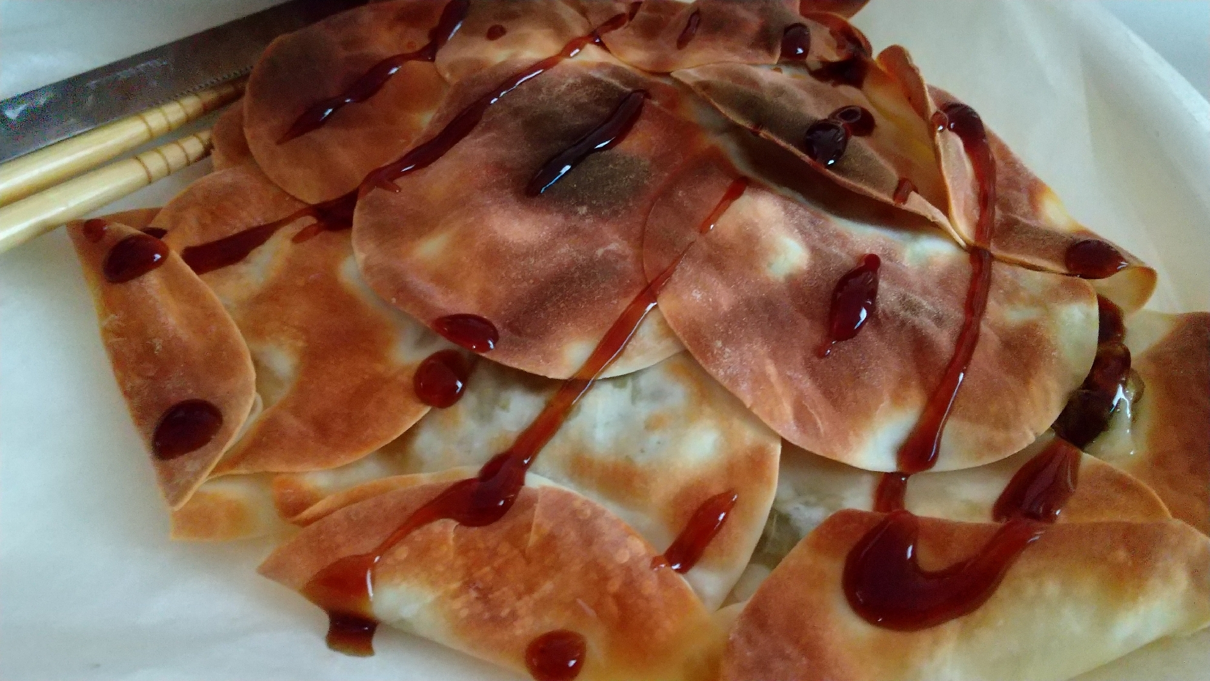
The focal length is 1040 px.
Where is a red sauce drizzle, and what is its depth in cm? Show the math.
Location: (490, 480)
Edge pixels: (331, 626), (742, 189)
Size in the image = sqrt((742 - 331)**2 + (626 - 189)**2) = 600 px
Actual size ~ 10.2 cm
Depth = focal length * actual size / size in the image = 1040 * 10.2 / 600 = 17.7 cm
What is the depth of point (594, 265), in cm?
18.6
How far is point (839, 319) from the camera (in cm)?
18.4
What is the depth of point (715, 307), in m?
0.182
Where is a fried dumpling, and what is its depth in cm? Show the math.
Location: (600, 455)
Edge pixels: (281, 476), (775, 469)
Size in the image = sqrt((775 - 281)**2 + (476 - 469)**2) = 494 px
Actual size ~ 8.7 cm
Depth = focal length * actual size / size in the image = 1040 * 8.7 / 494 = 18.3 cm
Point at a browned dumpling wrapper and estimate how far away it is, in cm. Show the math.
Location: (518, 582)
Edge pixels: (282, 546), (714, 626)
Size in the image = sqrt((714 - 282)**2 + (626 - 546)**2) = 439 px
Actual size ~ 7.2 cm
Depth = focal length * actual size / size in the image = 1040 * 7.2 / 439 = 17.1 cm
